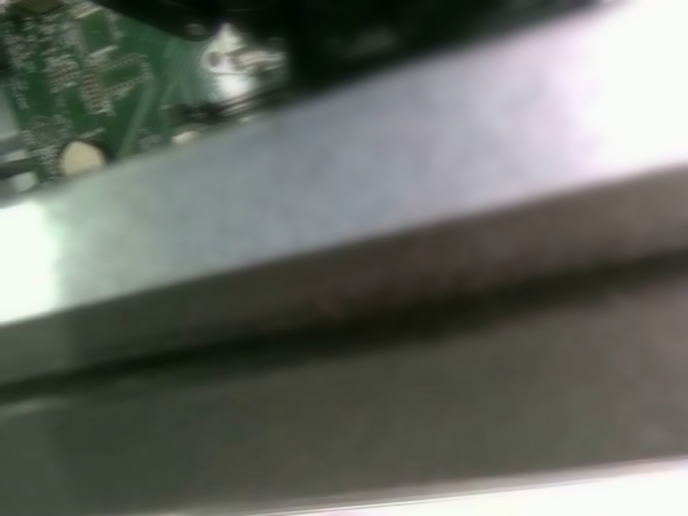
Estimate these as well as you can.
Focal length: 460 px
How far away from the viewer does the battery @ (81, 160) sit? About 185 mm.
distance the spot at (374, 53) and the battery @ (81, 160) roughly 126 mm
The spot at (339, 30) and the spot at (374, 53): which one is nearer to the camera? Looks like the spot at (339, 30).
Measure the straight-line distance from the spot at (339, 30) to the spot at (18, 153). About 203 mm.
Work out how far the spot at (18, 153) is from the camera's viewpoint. Close to 217 mm.
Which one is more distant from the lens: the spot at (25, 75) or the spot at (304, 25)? The spot at (25, 75) is farther.
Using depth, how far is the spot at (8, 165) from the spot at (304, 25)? roughly 198 mm
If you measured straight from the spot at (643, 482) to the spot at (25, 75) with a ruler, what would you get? Around 317 mm.
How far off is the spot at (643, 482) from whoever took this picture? Looks like 197 mm.
